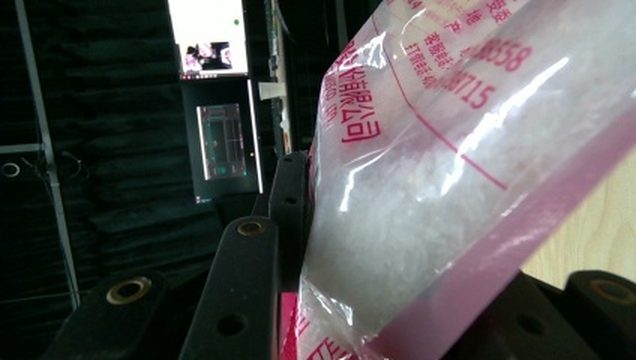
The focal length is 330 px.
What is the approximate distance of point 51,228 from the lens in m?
2.039

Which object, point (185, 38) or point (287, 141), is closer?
point (287, 141)

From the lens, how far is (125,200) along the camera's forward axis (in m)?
2.058

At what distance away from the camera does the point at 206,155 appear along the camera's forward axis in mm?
1743

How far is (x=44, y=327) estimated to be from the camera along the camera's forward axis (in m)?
2.111

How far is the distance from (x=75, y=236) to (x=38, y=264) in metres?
0.304

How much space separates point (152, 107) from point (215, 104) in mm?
559

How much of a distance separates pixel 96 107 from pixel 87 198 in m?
0.576

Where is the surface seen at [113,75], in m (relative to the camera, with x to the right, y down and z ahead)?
(-1.246, -0.636, 1.967)

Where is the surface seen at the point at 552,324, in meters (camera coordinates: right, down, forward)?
(0.040, 0.025, 0.056)

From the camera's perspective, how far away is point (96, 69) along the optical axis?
1.959 metres

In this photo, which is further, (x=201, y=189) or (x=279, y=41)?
(x=201, y=189)

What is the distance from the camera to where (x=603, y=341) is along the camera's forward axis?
0.058m

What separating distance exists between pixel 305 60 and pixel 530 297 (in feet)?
6.565

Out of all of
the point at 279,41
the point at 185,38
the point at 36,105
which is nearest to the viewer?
the point at 279,41

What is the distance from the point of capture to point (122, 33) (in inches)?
76.82

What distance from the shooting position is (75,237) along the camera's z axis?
6.744 ft
